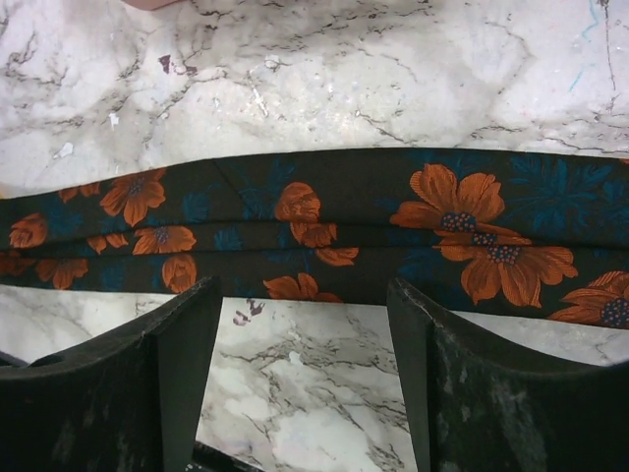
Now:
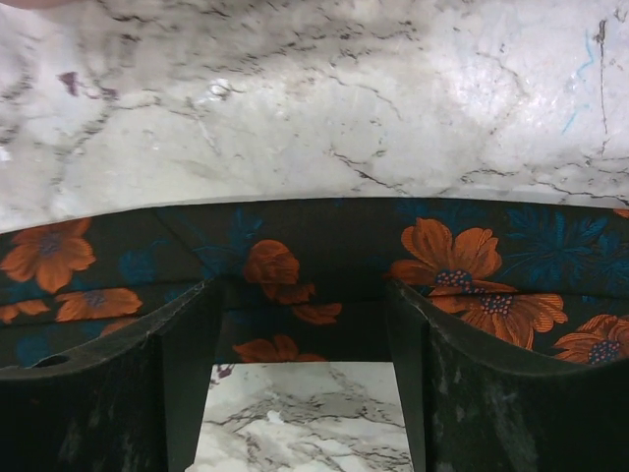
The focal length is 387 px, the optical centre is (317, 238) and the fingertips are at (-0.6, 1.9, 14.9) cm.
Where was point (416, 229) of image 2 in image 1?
[423, 174]
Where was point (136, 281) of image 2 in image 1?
[193, 219]
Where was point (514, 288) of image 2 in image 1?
[519, 235]
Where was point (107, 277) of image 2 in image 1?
[172, 214]
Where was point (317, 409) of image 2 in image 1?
[334, 354]
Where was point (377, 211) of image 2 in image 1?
[390, 159]
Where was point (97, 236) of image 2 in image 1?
[169, 180]
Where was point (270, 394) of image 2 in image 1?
[293, 335]
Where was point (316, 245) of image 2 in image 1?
[337, 189]
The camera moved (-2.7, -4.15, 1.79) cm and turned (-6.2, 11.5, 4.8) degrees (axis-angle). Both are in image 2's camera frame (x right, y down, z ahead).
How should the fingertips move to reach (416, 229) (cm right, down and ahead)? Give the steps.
In image 1: (423, 174)
Lens distortion: small
With the camera's turn undone = (423, 174) rotated by (6.2, -11.5, -4.8) degrees = (337, 127)
Disparity in y = 127 - 229 = -102 px
Pixels from centre = 127 - 238 = -111 px
Depth = (focal length × move down - pixels from centre × move ahead) / disparity = (387 × (-4.15) - (-111) × 1.79) / (-102) = (-1606.05 - (-198.69)) / (-102) = -1407.36 / (-102) = 13.8 cm
Right of the camera = (x - centre x) × depth / focal length = (416 - 317) × 13.8 / 387 = 3.5 cm
Down from the camera = (y - centre y) × depth / focal length = (229 - 238) × 13.8 / 387 = -0.3 cm
Offset = (right, down, depth) - fingertips = (3.5, -0.3, 13.8) - (-0.6, 1.9, 14.9) = (4.1, -2.2, -1.1) cm
Between the fingers? no
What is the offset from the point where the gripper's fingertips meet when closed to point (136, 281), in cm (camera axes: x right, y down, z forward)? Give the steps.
In image 1: (193, 219)
Lens distortion: small
With the camera's turn undone = (193, 219) rotated by (6.2, -11.5, -4.8) degrees = (95, 188)
Disparity in y = 188 - 281 = -93 px
Pixels from centre = 188 - 238 = -50 px
Depth = (focal length × move down - pixels from centre × move ahead) / disparity = (387 × (-4.15) - (-50) × 1.79) / (-93) = (-1606.05 - (-89.5)) / (-93) = -1516.55 / (-93) = 16.3 cm
Right of the camera = (x - centre x) × depth / focal length = (136 - 317) × 16.3 / 387 = -7.6 cm
Down from the camera = (y - centre y) × depth / focal length = (281 - 238) × 16.3 / 387 = 1.8 cm
Offset = (right, down, depth) - fingertips = (-7.6, 1.8, 16.3) - (-0.6, 1.9, 14.9) = (-7.0, -0.1, 1.4) cm
Between the fingers? no
